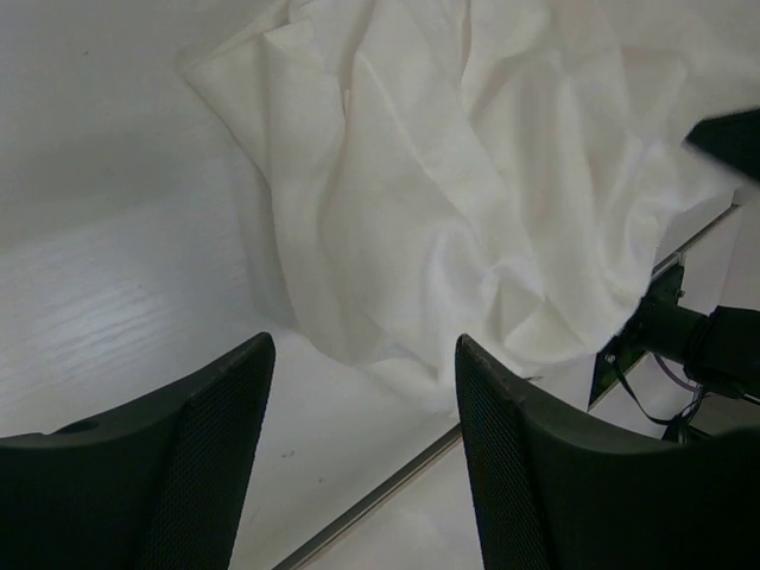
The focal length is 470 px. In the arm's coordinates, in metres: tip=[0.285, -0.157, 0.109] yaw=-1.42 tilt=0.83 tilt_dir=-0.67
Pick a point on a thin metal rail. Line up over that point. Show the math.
Thin metal rail: pixel (393, 482)
Going straight down, the gripper lands at: (238, 266)
Gap right in the image ≈ 0.107 m
Gap up in the image ≈ -0.195 m
Image right, in the arm's axes = (cos(yaw), sin(yaw)) = (cos(-1.42), sin(-1.42)) = (0.150, -0.989)
Image up, in the arm's axes = (-sin(yaw), cos(yaw)) = (0.989, 0.150)
Move = gap right × image right + gap up × image up = 0.107 × (0.150, -0.989) + (-0.195) × (0.989, 0.150) = (-0.177, -0.135) m
Target = tip + move = (0.285, -0.157) + (-0.177, -0.135) = (0.108, -0.292) m
Distance to move = √((-0.177)² + (-0.135)²) = 0.223 m
Lined up before moving (within 0.02 m)? 0.223 ≥ 0.02, so no
